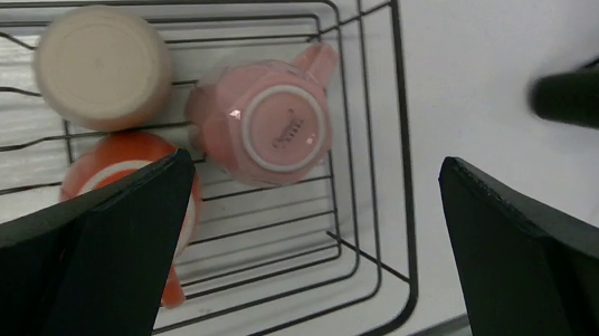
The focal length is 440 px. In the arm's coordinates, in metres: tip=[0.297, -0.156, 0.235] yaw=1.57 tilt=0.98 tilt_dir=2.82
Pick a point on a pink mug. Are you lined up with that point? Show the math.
Pink mug: pixel (258, 114)
Where the gripper would land if lowered straight down: (250, 148)
Offset right in the picture: about 0.004 m
Offset up in the picture: about 0.018 m
Picture right, in the arm's axes = (cos(yaw), sin(yaw)) = (cos(1.57), sin(1.57)) = (0.001, 1.000)
Picture up, in the arm's axes = (-sin(yaw), cos(yaw)) = (-1.000, 0.001)
Move = offset right * picture right + offset up * picture up = 0.004 * (0.001, 1.000) + 0.018 * (-1.000, 0.001) = (-0.018, 0.004) m
New position = tip + move = (0.297, -0.156) + (-0.018, 0.004) = (0.279, -0.152) m
Distance to move = sqrt((-0.018)^2 + 0.004^2) = 0.018 m
Lined up (within 0.02 m)? 0.018 < 0.02, so yes
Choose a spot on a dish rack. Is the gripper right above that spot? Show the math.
Dish rack: pixel (297, 274)
Where the gripper would land if lowered straight down: (250, 148)
Offset right in the picture: about 0.080 m
Offset up in the picture: about -0.121 m
Picture right, in the arm's axes = (cos(yaw), sin(yaw)) = (cos(1.57), sin(1.57)) = (0.001, 1.000)
Picture up, in the arm's axes = (-sin(yaw), cos(yaw)) = (-1.000, 0.001)
Move = offset right * picture right + offset up * picture up = 0.080 * (0.001, 1.000) + (-0.121) * (-1.000, 0.001) = (0.121, 0.080) m
New position = tip + move = (0.297, -0.156) + (0.121, 0.080) = (0.418, -0.076) m
Distance to move = sqrt(0.121^2 + 0.080^2) = 0.145 m
Lined up (within 0.02 m)? 0.145 >= 0.02, so no
